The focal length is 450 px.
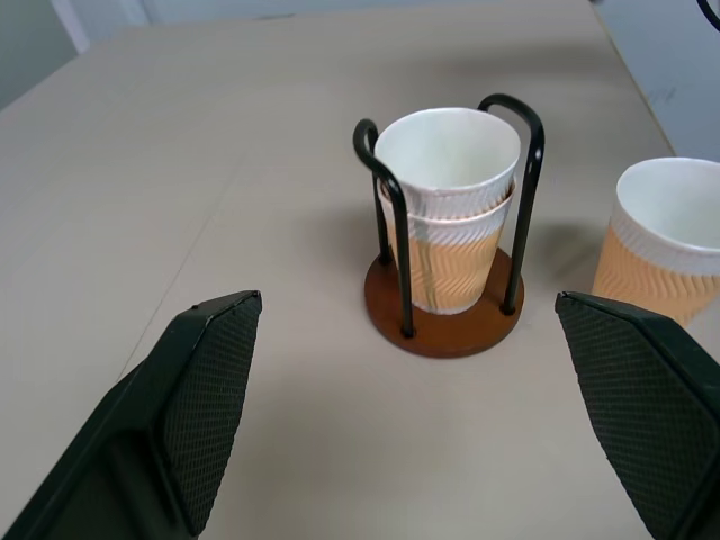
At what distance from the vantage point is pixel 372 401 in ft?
0.832

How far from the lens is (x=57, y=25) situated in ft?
2.509

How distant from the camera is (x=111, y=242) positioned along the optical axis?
0.370 m

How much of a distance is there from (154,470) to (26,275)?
15.11 inches

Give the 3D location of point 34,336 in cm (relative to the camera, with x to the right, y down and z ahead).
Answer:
(-23.4, 4.5, 31.3)

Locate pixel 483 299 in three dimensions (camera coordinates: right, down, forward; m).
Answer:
(0.077, 0.017, 0.280)

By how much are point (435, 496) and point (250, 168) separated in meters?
0.323

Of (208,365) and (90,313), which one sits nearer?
(208,365)

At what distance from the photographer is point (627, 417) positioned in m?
0.077

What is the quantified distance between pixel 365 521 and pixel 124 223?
1.042 ft

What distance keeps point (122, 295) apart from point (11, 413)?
9.9 cm

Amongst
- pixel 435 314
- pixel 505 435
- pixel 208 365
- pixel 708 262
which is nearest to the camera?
pixel 208 365

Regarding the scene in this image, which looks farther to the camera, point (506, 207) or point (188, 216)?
point (188, 216)

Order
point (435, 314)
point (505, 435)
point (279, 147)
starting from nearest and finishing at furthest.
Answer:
1. point (505, 435)
2. point (435, 314)
3. point (279, 147)

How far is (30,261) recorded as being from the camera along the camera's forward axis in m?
0.365

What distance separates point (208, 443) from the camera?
0.074 meters

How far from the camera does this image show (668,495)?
0.067 m

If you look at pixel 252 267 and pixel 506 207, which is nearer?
pixel 506 207

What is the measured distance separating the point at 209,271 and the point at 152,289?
44mm

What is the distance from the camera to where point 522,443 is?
0.748ft

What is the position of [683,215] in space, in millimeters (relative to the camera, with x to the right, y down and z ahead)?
(183, -33, 248)

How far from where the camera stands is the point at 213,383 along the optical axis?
0.246 ft

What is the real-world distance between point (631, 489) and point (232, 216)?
1.144ft
